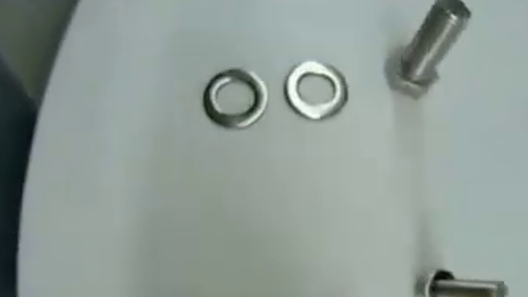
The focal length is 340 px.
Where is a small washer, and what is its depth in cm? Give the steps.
Pixel: (309, 110)
Endpoints: (294, 68), (337, 111)
Size in pixels = sqrt((337 - 294)^2 + (111 - 68)^2) = 61 px
Actual size: about 3.4 cm
Distance = focal length * actual size / size in pixels = 340 * 3.4 / 61 = 19.0 cm
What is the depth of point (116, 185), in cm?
16.0
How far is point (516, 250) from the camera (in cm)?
16.4
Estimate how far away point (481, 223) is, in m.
0.167
